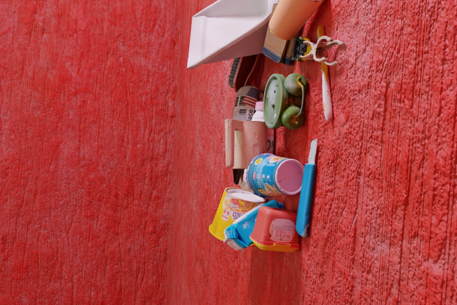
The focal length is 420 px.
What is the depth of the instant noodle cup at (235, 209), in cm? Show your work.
Edge pixels: (209, 232), (252, 192)
Real span across the view: about 14.5 cm
Span in the image = sqrt((252 - 209)^2 + (232 - 192)^2) = 59 px
Depth = focal length * real span / span in the image = 420 * 14.5 / 59 = 103.2 cm
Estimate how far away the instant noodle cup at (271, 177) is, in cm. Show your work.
Edge pixels: (247, 175), (303, 175)
Real span across the view: about 11.5 cm
Span in the image = 303 - 247 = 56 px
Depth = focal length * real span / span in the image = 420 * 11.5 / 56 = 86.2 cm
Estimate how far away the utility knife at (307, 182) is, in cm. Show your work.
Edge pixels: (312, 140), (301, 237)
Real span across the view: about 18.6 cm
Span in the image = sqrt((312 - 301)^2 + (237 - 140)^2) = 98 px
Depth = focal length * real span / span in the image = 420 * 18.6 / 98 = 79.7 cm
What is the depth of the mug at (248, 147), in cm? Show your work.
Edge pixels: (242, 120), (242, 169)
Real span across the view: about 10.7 cm
Span in the image = 169 - 120 = 49 px
Depth = focal length * real span / span in the image = 420 * 10.7 / 49 = 91.7 cm
